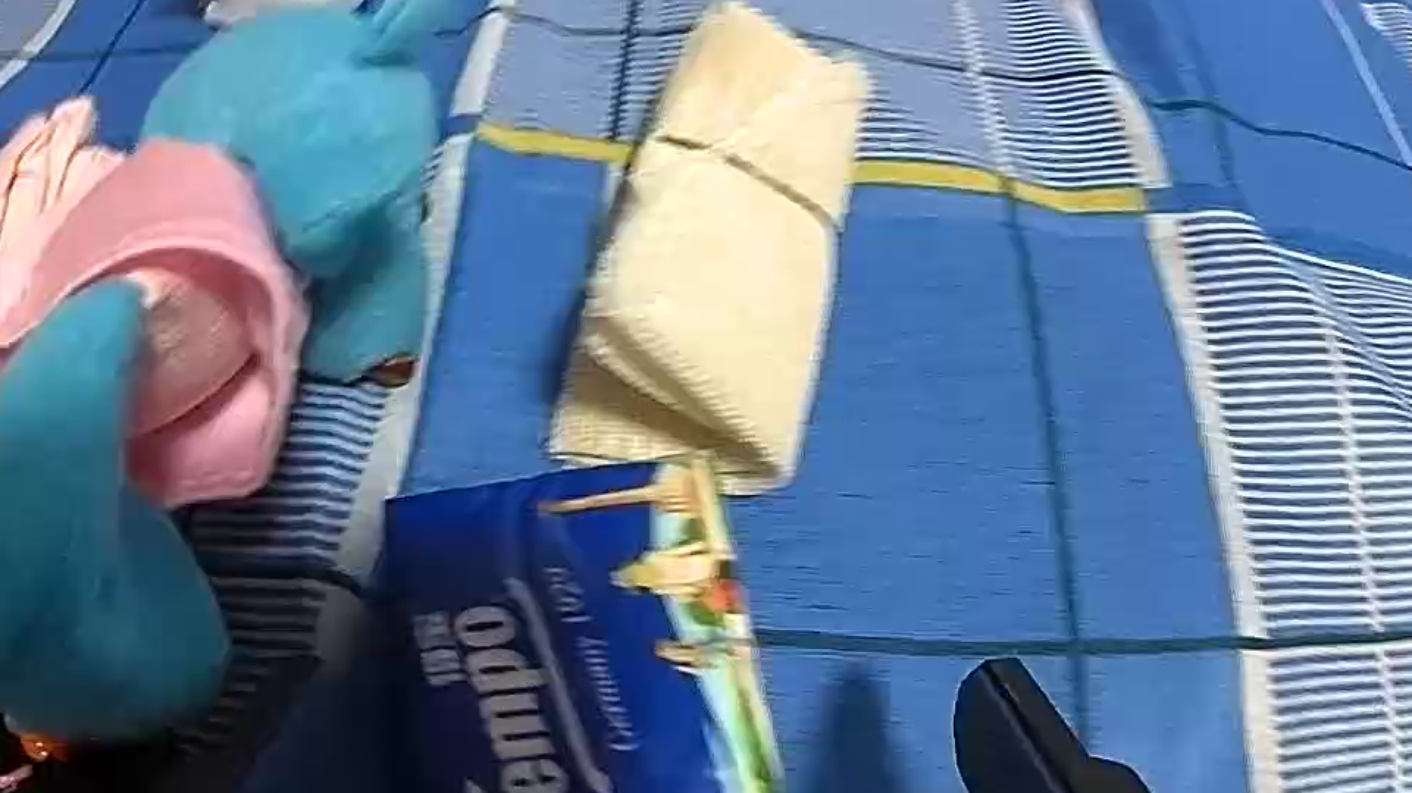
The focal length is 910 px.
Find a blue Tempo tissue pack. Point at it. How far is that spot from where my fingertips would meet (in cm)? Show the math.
Where the fingertips would meet: pixel (655, 667), depth ≈ 12.9 cm
Blue Tempo tissue pack: pixel (598, 714), depth ≈ 12.0 cm
Ahead = object depth − fingertip depth = 12.0 − 12.9 = -0.9 cm
Right of the fingertips ≈ -0.8 cm
Down from the fingertips ≈ 0.4 cm
Distance = √(ahead² + right² + down²) = √((-0.9)² + (-0.8)² + 0.4²) = 1.3 cm
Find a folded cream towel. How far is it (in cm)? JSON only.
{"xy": [730, 229], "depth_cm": 16.6}
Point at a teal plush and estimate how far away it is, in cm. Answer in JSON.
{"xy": [319, 156], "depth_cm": 12.9}
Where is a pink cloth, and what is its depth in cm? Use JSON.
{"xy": [172, 288], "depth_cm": 9.9}
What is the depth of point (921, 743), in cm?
14.1
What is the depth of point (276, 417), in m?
0.117
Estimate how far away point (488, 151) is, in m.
0.203
